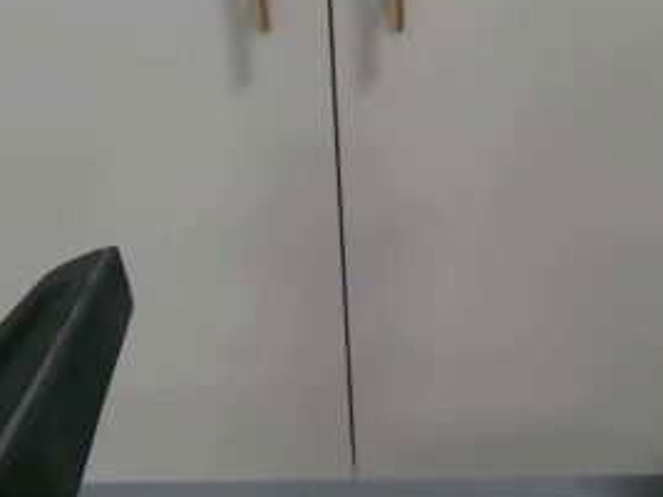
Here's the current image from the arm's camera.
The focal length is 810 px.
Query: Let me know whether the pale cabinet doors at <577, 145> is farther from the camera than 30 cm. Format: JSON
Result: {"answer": true}
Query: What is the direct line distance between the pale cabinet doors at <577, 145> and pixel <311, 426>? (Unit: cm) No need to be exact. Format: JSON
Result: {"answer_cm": 35}
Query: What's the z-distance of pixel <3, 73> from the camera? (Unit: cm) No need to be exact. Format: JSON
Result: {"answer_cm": 55}
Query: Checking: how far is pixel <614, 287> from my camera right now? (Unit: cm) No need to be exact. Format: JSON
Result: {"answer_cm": 63}
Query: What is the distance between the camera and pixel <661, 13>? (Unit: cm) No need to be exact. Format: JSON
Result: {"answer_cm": 51}
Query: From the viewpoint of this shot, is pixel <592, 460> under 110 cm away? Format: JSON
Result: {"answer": true}
